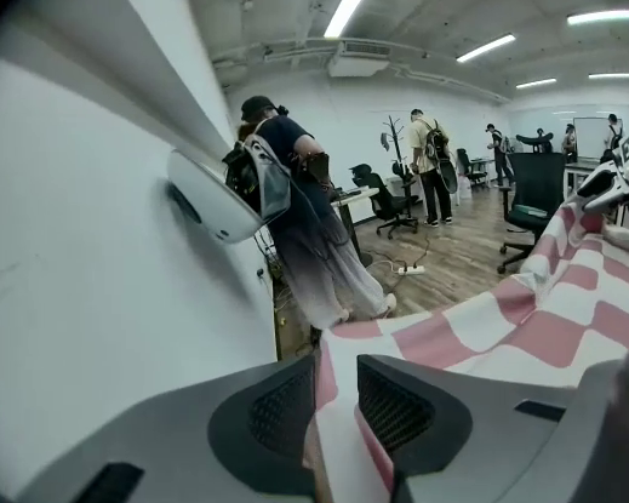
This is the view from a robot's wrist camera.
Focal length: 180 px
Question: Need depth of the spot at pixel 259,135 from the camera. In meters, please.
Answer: Roughly 0.74 m from the viewpoint.

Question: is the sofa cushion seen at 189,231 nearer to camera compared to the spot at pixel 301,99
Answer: I can't find the sofa cushion in this picture.

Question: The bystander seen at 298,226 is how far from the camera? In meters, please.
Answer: 0.82 m.

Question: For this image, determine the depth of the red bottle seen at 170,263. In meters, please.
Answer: I can't spot any red bottle.

